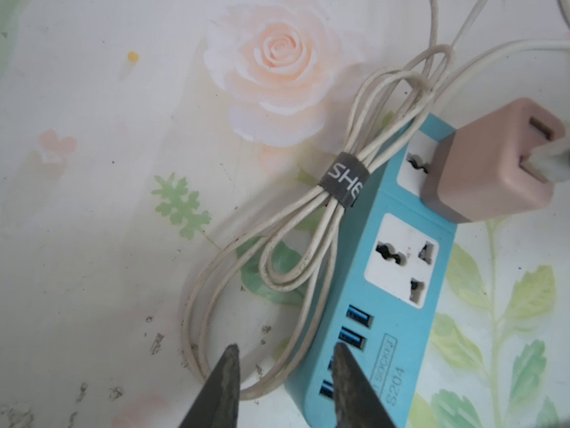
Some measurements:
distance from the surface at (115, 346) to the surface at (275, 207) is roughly 9.9 cm
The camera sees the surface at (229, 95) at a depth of 16.5 cm.
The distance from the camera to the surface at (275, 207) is 16.0 cm.
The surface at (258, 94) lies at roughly 16.9 cm from the camera.
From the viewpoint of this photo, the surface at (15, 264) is 13.0 cm away.
